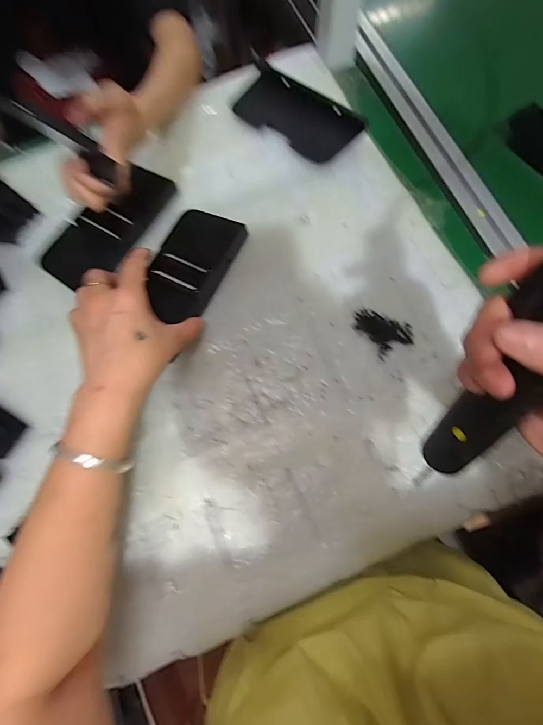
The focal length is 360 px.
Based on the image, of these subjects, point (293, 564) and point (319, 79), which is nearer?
point (293, 564)

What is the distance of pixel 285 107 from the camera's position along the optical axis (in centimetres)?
45.2

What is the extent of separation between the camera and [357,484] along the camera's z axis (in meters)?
0.328

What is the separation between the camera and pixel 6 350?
1.220 feet

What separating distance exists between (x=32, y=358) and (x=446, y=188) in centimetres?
49.3

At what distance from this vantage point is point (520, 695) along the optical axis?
17.2 centimetres

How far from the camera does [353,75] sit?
483 millimetres

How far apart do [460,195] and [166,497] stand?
0.454 metres

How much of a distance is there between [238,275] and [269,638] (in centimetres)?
34.6

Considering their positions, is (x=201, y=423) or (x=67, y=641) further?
(x=201, y=423)

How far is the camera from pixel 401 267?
0.393 m

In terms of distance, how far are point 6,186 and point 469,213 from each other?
1.733 feet

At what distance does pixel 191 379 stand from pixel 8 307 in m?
0.216

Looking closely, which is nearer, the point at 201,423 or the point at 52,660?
the point at 52,660

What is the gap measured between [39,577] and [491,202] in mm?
541

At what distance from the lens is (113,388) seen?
26.9 centimetres

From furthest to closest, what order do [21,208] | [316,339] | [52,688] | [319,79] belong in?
[319,79] > [21,208] > [316,339] > [52,688]

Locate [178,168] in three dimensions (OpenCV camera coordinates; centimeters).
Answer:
(-11.0, -22.8, 42.8)

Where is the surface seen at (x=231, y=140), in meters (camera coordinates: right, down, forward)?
(-0.049, -0.271, 0.445)

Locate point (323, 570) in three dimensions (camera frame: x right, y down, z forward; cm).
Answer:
(4.4, 17.5, 30.7)

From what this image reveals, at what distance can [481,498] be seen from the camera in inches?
12.64

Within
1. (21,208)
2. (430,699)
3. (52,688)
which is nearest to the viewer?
(430,699)

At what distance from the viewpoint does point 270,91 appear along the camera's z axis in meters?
0.458
